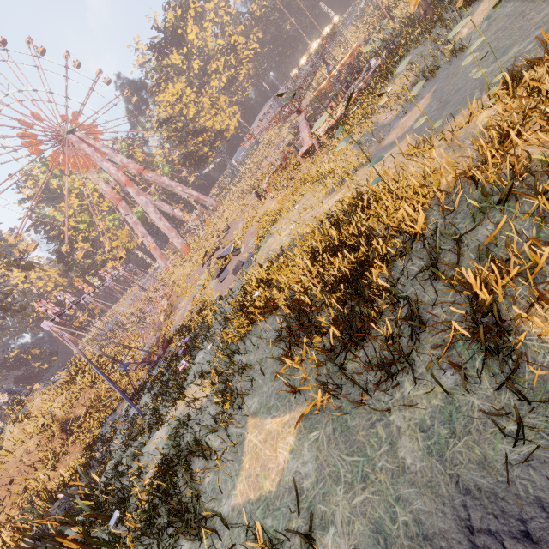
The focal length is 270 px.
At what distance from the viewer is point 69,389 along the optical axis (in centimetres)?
2212

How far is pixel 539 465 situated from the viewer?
2.01m

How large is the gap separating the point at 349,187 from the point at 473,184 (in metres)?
4.38

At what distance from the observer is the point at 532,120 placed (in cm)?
397

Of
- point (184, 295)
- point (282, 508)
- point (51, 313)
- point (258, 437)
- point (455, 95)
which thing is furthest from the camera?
point (184, 295)

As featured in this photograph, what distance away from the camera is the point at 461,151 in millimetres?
4727

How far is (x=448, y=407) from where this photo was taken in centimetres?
266

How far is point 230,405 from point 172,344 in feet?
41.3

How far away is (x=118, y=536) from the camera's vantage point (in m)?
5.55

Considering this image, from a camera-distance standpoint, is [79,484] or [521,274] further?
[79,484]

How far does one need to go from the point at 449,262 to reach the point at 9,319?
4118 inches

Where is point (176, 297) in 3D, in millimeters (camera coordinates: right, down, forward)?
(-10852, 2512, 30328)

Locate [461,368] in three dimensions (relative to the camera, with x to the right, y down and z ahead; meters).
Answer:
(1.76, 0.88, 2.57)

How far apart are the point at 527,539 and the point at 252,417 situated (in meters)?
3.65

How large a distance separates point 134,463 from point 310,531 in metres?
6.75

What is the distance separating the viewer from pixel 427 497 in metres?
2.36

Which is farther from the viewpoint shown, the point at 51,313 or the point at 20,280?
the point at 20,280

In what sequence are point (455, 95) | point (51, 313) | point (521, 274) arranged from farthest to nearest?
point (51, 313)
point (455, 95)
point (521, 274)

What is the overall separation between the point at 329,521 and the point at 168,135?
57243 mm

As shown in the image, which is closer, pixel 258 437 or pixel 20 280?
pixel 258 437

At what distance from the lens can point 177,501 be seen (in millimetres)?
4625

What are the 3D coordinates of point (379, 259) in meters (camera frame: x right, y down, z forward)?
(1.84, -0.26, 4.82)

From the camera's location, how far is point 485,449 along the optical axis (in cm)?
228
